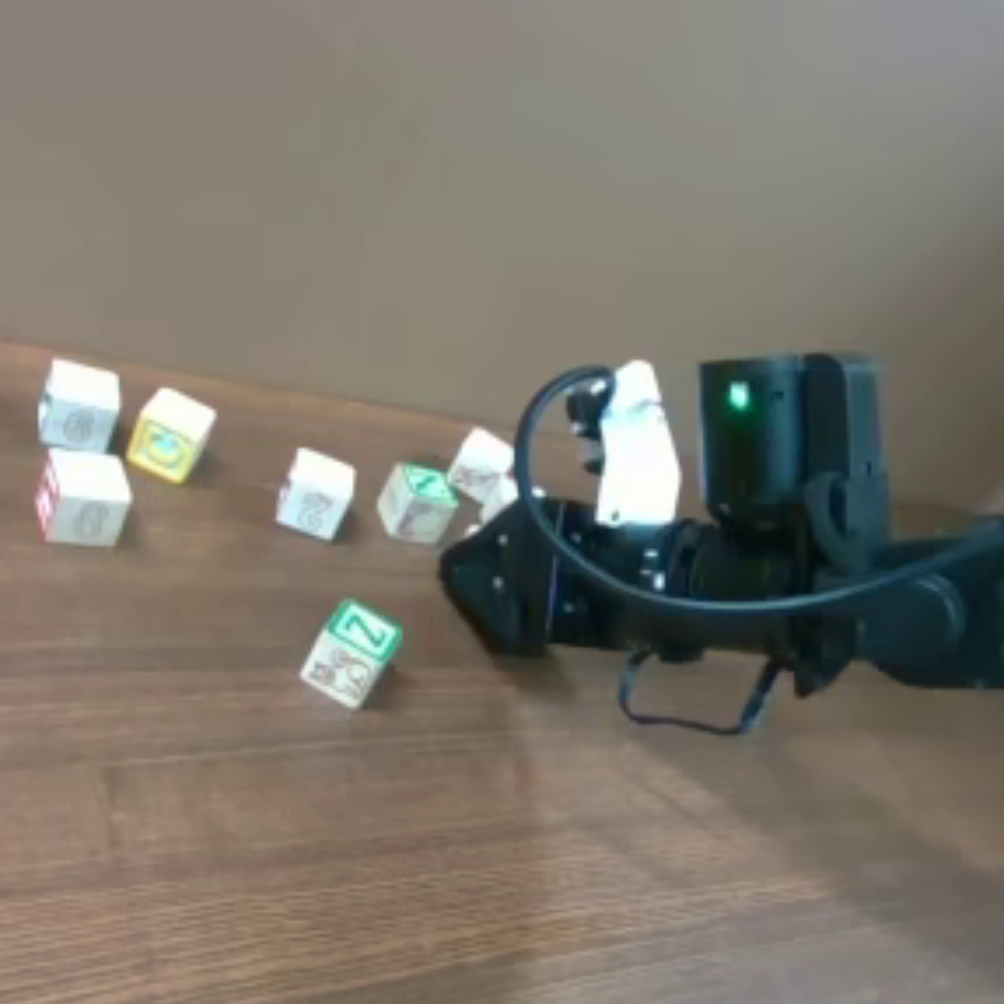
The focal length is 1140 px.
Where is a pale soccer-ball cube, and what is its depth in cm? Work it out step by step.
Position in the image: (82, 495)
Endpoints: (77, 545), (89, 451)
Size in pixels = √((89 − 77)² + (545 − 451)²) = 95 px
Actual size ≈ 4.0 cm
Depth = focal length × actual size / size in pixels = 1140 × 4.0 / 95 = 48.0 cm
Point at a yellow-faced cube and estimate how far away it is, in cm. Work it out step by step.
Position in the image: (176, 418)
Endpoints: (153, 474), (185, 396)
Size in pixels = √((185 − 153)² + (474 − 396)²) = 84 px
Actual size ≈ 4.1 cm
Depth = focal length × actual size / size in pixels = 1140 × 4.1 / 84 = 55.6 cm
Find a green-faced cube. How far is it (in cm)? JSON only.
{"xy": [418, 505], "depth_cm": 60.4}
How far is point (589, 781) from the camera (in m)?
0.54
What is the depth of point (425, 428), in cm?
72.1
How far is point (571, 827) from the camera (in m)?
0.51
